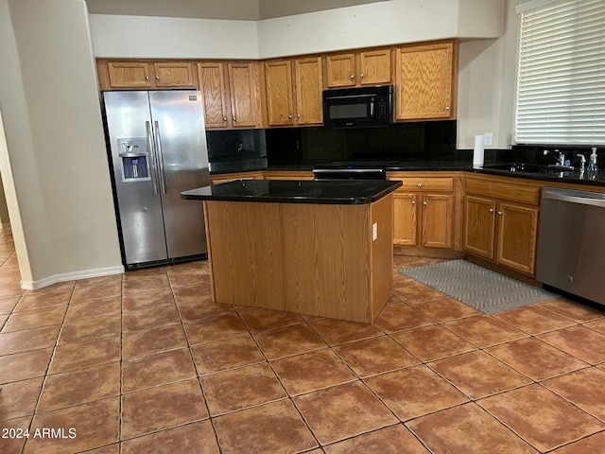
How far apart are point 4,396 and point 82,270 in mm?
2021

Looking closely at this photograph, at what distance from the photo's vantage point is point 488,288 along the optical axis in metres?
3.48

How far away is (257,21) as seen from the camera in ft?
15.7

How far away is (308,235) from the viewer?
2932mm

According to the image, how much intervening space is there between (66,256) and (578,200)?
422cm

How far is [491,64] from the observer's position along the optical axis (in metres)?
4.28

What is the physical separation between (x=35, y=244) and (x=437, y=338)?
11.4ft

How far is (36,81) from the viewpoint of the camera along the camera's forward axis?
3709 mm

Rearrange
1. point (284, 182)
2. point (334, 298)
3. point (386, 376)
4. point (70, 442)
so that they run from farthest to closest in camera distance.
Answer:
point (284, 182) → point (334, 298) → point (386, 376) → point (70, 442)

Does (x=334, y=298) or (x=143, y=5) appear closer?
(x=334, y=298)

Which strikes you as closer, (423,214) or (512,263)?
(512,263)

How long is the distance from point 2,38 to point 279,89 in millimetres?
2562

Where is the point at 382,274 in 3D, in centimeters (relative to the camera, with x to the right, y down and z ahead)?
(56, 34, 307)

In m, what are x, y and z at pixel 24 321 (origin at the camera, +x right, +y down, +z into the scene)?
(-2.06, 0.69, 3.23)

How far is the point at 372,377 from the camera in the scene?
2.26 metres

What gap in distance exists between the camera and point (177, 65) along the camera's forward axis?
4.60 meters

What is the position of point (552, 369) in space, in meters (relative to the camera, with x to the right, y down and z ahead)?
(1.31, 0.74, 2.29)

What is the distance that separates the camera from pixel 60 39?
373 cm

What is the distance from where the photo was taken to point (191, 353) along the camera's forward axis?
261 centimetres

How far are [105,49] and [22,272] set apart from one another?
226 cm

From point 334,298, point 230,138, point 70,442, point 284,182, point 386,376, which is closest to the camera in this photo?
point 70,442

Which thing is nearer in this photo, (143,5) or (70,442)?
(70,442)

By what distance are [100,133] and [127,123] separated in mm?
250
